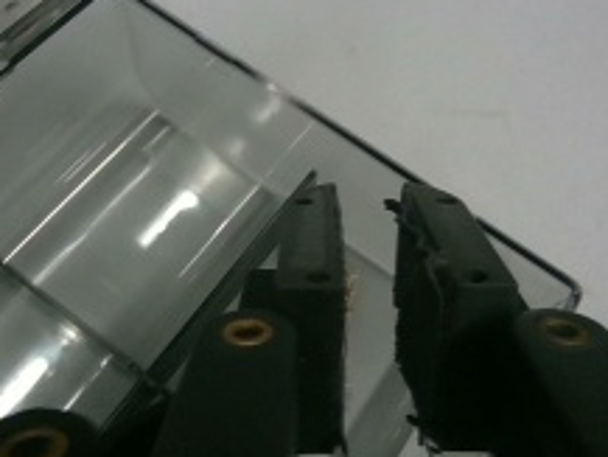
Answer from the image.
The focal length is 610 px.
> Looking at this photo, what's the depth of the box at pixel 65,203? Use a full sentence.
From where the picture was taken, the box at pixel 65,203 is about 16.3 cm away.
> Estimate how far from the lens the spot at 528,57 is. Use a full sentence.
The spot at 528,57 appears at a camera distance of 20.0 cm.
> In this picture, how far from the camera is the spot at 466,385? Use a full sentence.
Along the camera's viewing axis, the spot at 466,385 is 7.8 cm out.
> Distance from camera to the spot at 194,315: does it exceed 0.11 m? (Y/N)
Y.
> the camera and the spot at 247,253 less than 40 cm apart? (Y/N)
Y.
